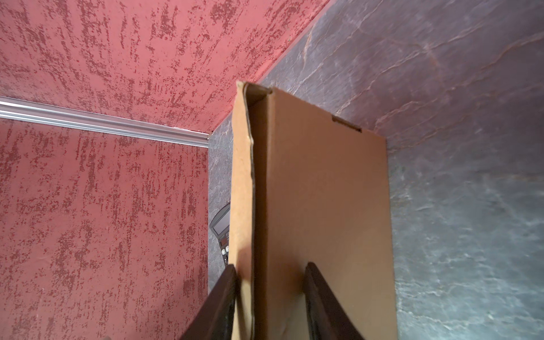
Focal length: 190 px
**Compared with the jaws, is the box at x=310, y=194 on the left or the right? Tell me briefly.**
In the photo, the box at x=310, y=194 is found to the right of the gripper.

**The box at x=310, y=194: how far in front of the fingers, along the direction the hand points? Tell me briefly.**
Looking down the gripper's axis, the fingertips are behind the box at x=310, y=194 by 2.7cm.

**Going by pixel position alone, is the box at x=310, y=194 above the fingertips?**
Yes.

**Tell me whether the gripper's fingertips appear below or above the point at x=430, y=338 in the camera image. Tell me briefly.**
In the camera image, the gripper's fingertips are above the point at x=430, y=338.

